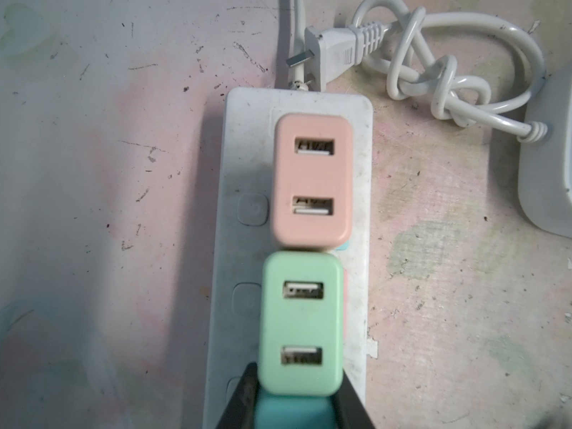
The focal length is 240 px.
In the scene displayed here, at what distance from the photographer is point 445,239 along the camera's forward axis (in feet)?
0.484

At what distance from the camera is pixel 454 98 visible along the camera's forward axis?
14.0 cm

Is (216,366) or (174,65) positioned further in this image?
(174,65)

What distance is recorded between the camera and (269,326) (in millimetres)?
67

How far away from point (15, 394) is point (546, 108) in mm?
347

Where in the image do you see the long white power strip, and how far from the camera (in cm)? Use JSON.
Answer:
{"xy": [240, 155], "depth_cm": 12.2}

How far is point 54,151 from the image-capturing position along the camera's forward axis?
153mm

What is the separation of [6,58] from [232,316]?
20.5 cm

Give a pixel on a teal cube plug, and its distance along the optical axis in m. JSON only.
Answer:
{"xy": [293, 413], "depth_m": 0.062}

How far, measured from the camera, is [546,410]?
5.32 inches

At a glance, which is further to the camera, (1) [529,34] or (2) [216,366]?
(1) [529,34]

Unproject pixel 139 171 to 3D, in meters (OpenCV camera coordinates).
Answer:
(-0.089, -0.024, 0.152)

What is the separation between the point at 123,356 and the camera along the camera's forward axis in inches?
5.47

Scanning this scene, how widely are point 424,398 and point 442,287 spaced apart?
6.3cm

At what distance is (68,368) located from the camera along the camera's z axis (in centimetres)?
13.8

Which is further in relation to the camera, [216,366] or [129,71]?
[129,71]

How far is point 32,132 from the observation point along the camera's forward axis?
0.154 m

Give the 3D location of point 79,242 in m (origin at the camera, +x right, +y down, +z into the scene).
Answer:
(-0.123, 0.016, 0.147)

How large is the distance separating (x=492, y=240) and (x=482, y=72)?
0.344ft
